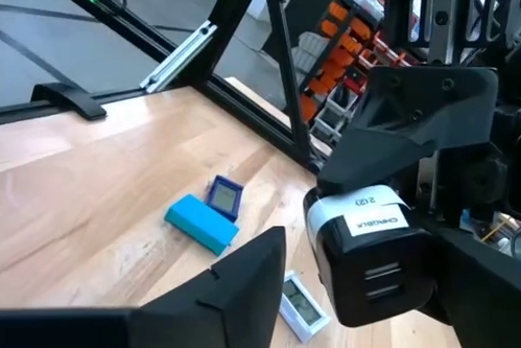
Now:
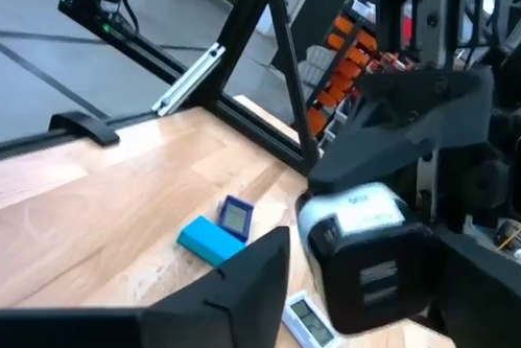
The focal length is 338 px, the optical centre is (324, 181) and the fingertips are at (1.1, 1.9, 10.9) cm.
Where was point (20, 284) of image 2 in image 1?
[0, 254]
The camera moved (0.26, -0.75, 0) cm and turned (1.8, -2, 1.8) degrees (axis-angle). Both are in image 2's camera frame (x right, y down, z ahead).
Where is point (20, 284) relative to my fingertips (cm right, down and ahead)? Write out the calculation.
In image 1: (0, 254)
Lens distortion: small
Without the rotation = (0, 254) rotated by (-1.8, 2, -1.8) degrees = (22, 272)
Shift in y = 272 − 284 = -12 px
Pixels from centre = 272 − 181 = 91 px
Depth = (focal length × move down − pixels from centre × move ahead) / shift = (338 × (-0.75) − 91 × 0) / (-12) = (-253.5 − 0) / (-12) = -253.5 / (-12) = 21.1 cm
Right of the camera ≈ -19.2 cm
Down from the camera ≈ 6.6 cm
From the fingertips = (right, down, depth) − fingertips = (-19.2, 6.6, 21.1) − (1.1, 1.9, 10.9) = (-20.3, 4.7, 10.2) cm
Is that point where the fingertips would close? no
